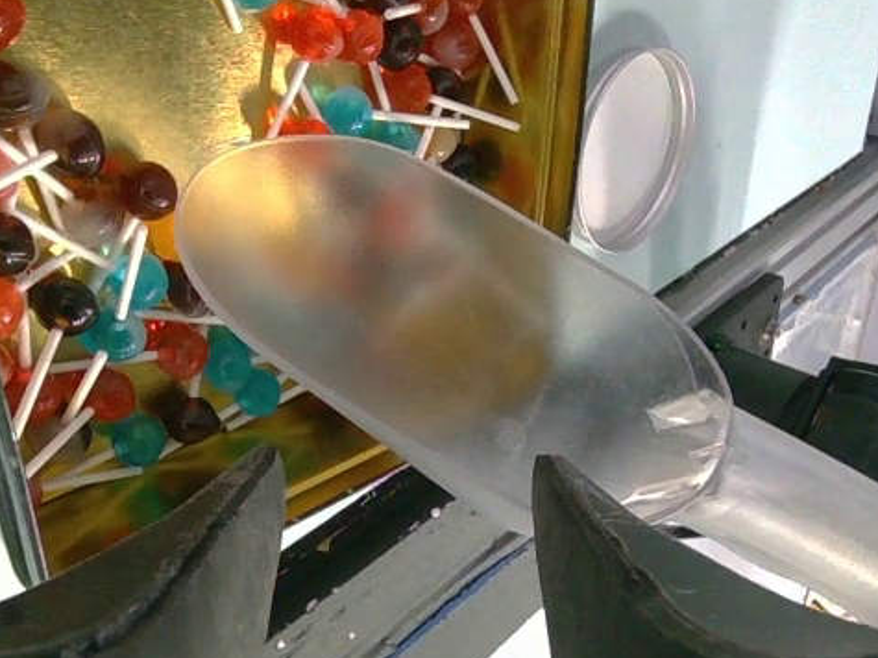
the gold tray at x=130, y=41 distance along gripper axis:
9.6 cm.
TCP approach offset of the scoop:
2.9 cm.
the gold tray horizontal offset from tool tip:
6.4 cm left.
lateral move to align with the scoop:
1.7 cm right.
